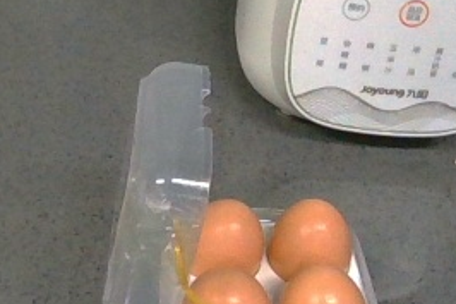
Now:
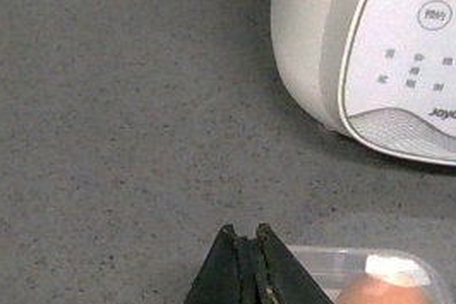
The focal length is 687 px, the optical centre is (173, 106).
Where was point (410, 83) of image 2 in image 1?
[342, 65]
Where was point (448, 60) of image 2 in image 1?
[370, 45]
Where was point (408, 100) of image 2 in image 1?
[343, 80]
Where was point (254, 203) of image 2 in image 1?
[220, 170]
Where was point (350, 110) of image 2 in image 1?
[296, 91]
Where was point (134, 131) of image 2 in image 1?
[121, 118]
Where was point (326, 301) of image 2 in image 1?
on the gripper
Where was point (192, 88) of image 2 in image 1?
hidden
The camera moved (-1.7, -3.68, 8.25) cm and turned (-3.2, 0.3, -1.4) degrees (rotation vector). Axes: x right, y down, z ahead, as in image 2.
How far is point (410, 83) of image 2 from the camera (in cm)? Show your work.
Same point in image 1: (342, 65)
Lens distortion: small
With the camera's turn undone = (342, 65) rotated by (3.2, -0.3, 1.4) degrees = (340, 31)
Parallax in x = 340 - 410 = -70 px
Pixels from centre = 340 - 173 = 167 px
Depth = (focal length × move right - pixels from centre × move ahead) / parallax = (687 × (-1.7) - 167 × 8.25) / (-70) = (-1167.9 - 1377.75) / (-70) = -2545.65 / (-70) = 36.4 cm
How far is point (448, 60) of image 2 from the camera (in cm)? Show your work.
Same point in image 1: (370, 45)
Lens distortion: small
With the camera's turn undone = (370, 45) rotated by (3.2, -0.3, 1.4) degrees = (369, 11)
Parallax in x = 369 - 448 = -79 px
Pixels from centre = 369 - 173 = 196 px
Depth = (focal length × move right - pixels from centre × move ahead) / parallax = (687 × (-1.7) - 196 × 8.25) / (-79) = (-1167.9 - 1617) / (-79) = -2784.9 / (-79) = 35.3 cm
